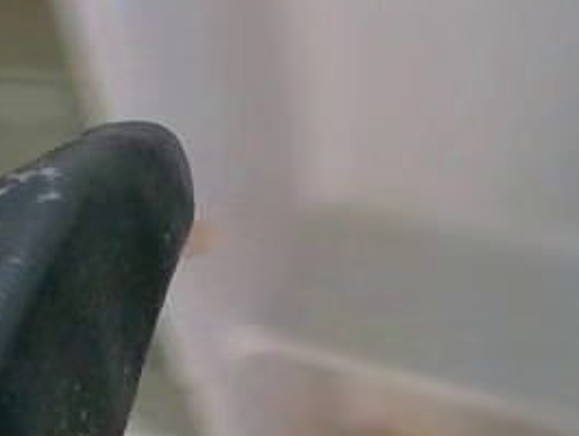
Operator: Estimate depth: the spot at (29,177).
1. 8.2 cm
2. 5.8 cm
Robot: 1
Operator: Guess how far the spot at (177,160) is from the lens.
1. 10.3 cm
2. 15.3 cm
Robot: 1
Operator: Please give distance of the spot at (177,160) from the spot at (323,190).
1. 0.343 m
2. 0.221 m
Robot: 2
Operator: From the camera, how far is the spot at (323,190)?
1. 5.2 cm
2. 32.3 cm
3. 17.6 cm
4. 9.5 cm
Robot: 2
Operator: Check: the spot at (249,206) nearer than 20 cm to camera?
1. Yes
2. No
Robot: 2
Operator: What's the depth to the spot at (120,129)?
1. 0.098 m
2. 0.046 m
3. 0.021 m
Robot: 1
